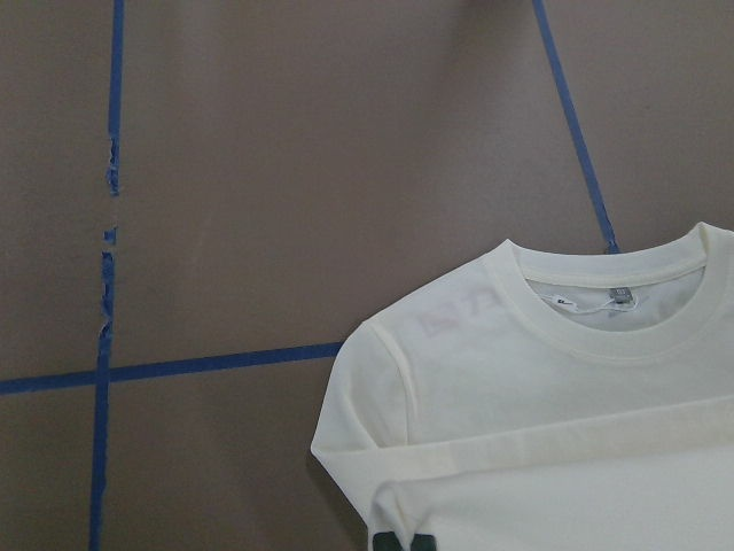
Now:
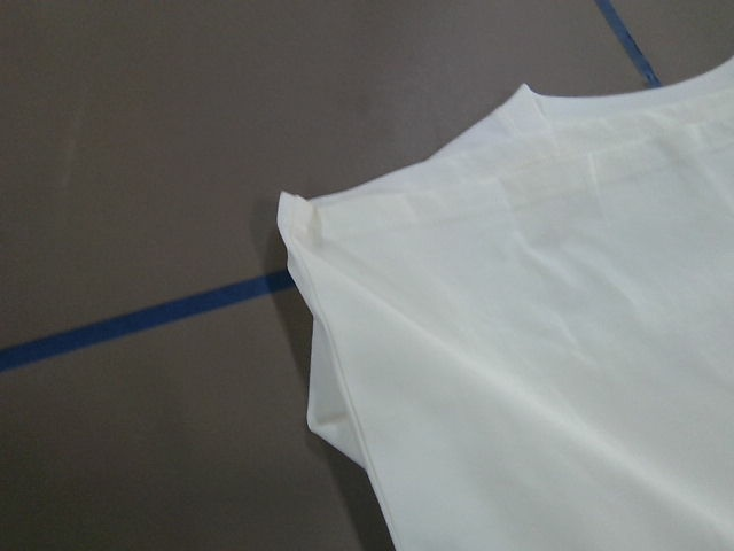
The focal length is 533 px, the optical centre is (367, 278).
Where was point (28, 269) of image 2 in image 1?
[163, 293]
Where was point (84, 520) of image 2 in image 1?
[170, 451]
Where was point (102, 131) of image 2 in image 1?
[221, 210]
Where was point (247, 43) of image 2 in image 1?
[324, 162]
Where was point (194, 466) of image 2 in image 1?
[237, 434]
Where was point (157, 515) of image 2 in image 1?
[211, 458]
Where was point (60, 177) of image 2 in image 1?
[191, 237]
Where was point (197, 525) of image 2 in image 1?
[233, 469]
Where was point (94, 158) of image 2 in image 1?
[213, 228]
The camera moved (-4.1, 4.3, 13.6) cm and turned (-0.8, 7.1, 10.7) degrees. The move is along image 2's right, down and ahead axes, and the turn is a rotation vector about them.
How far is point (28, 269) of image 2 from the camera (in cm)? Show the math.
Same point in image 1: (163, 293)
Lens distortion: small
With the camera's turn undone = (163, 293) rotated by (0.8, -7.1, -10.7) degrees = (90, 332)
Parallax in y = 332 − 269 = 63 px
Pixels from centre = 332 − 278 = 54 px
Depth = (focal length × move down − pixels from centre × move ahead) ÷ parallax = (533 × 4.3 − 54 × 13.6) ÷ 63 = (2291.9 − 734.4) ÷ 63 = 1557.5 ÷ 63 = 24.7 cm
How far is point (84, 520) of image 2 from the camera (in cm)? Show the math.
Same point in image 1: (170, 451)
Lens distortion: small
With the camera's turn undone = (170, 451) rotated by (0.8, -7.1, -10.7) degrees = (130, 493)
Parallax in x = 130 − 84 = 46 px
Pixels from centre = 130 − 367 = -237 px
Depth = (focal length × move right − pixels from centre × move ahead) ÷ parallax = (533 × (-4.1) − (-237) × 13.6) ÷ 46 = (-2185.3 − (-3223.2)) ÷ 46 = 1037.9 ÷ 46 = 22.6 cm
